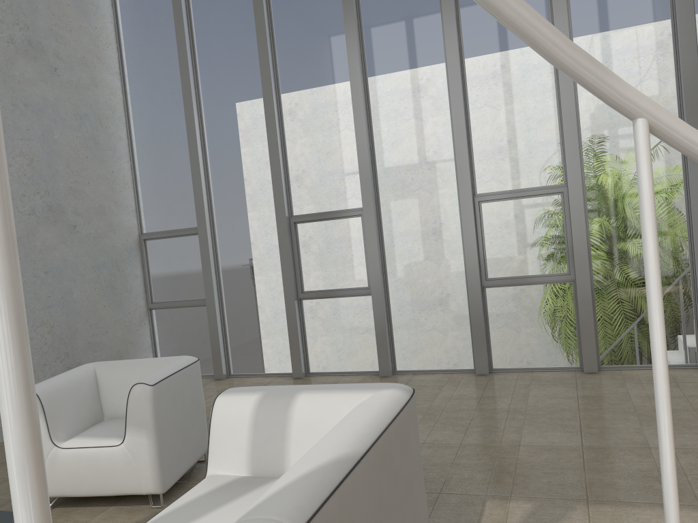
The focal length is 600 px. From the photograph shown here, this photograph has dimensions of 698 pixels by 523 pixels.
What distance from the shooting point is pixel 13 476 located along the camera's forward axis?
295 mm

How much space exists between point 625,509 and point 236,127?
4.91 meters

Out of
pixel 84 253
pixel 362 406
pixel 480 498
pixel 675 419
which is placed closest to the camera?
pixel 362 406

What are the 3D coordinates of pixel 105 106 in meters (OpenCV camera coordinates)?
(-2.55, -1.62, 6.33)

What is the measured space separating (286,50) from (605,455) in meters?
4.58

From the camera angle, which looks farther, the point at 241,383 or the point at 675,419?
the point at 241,383

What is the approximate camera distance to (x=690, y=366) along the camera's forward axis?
4.99 metres

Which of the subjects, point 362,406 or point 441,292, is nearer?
point 362,406

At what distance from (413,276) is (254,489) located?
350 cm

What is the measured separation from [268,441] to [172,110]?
4.76 metres

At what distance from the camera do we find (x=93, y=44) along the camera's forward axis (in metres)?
6.23

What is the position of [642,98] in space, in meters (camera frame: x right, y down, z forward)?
(0.32, -0.18, 0.66)

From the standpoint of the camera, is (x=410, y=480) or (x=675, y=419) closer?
(x=410, y=480)

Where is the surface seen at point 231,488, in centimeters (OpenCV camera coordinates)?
(-48, 94, 249)

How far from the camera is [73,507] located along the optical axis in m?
3.42

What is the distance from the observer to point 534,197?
5.29m

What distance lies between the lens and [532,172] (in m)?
5.29

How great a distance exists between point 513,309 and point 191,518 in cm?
383

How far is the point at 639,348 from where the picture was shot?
5.11m

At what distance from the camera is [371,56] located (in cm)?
569

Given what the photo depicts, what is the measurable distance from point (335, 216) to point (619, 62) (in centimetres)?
281

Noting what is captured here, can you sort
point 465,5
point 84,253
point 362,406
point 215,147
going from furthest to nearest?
point 215,147, point 84,253, point 465,5, point 362,406

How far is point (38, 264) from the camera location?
535 centimetres
